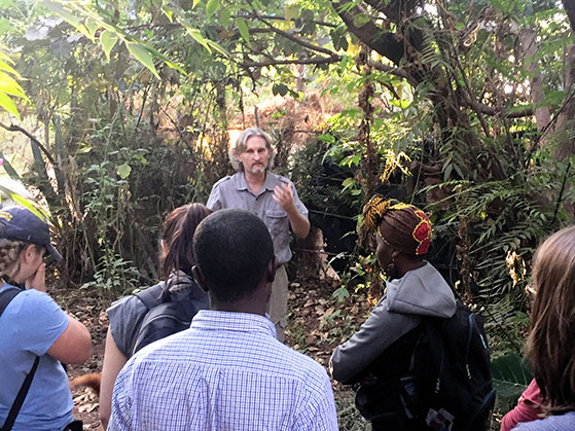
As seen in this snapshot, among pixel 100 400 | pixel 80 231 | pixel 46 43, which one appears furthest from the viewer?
pixel 80 231

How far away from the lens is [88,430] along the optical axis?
4500 mm

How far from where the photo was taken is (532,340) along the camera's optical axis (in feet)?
4.23

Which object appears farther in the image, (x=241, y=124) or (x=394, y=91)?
(x=241, y=124)

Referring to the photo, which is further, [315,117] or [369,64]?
[315,117]

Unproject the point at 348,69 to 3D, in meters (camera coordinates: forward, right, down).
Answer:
(5.08, 0.56, -1.33)

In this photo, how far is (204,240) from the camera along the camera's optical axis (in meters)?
1.47

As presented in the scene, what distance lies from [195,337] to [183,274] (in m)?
0.80

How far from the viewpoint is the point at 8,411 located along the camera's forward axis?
2169 mm

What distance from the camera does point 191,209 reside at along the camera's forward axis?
2.27 metres

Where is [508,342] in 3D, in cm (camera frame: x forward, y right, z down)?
(344, 143, 82)

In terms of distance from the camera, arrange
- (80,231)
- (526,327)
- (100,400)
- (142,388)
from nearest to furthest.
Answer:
(142,388) < (100,400) < (526,327) < (80,231)

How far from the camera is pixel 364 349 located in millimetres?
2245

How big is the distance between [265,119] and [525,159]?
5.20 meters

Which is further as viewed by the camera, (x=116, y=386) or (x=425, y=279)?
(x=425, y=279)

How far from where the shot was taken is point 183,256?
7.20 ft

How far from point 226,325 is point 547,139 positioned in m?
3.14

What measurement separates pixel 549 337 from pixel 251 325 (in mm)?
726

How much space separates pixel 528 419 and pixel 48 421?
71.8 inches

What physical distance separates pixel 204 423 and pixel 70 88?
538 cm

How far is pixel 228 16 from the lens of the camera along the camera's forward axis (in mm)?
3991

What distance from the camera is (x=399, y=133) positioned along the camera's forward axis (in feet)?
13.9

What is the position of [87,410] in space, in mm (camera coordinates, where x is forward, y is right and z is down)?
(4847, -1732, 1705)
